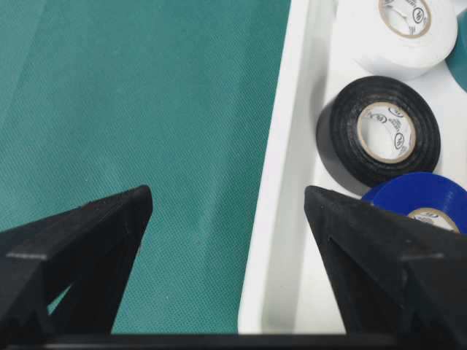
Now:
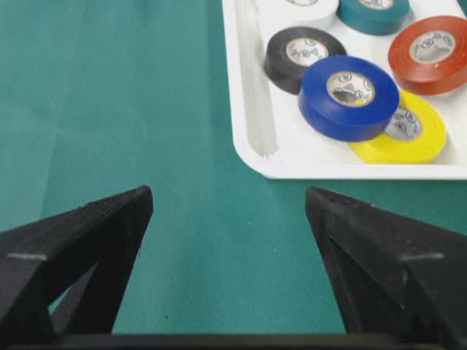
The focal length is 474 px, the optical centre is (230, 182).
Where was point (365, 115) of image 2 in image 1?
hidden
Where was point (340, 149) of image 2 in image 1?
hidden
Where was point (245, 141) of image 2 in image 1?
[256, 321]
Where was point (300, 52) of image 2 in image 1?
[375, 115]
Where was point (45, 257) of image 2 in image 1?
on the gripper
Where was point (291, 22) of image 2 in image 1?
[377, 58]
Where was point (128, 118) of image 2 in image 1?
[96, 182]
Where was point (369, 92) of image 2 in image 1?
hidden
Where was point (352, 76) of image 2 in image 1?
[440, 216]
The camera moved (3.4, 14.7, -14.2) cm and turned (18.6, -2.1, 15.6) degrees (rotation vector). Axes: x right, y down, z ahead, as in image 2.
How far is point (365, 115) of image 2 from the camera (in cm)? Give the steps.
Match in image 1: hidden, so can't triangulate
Depth by eye ≈ 34.6 cm
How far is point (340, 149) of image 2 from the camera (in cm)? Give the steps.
Match in image 1: hidden, so can't triangulate
Depth by eye ≈ 37.6 cm
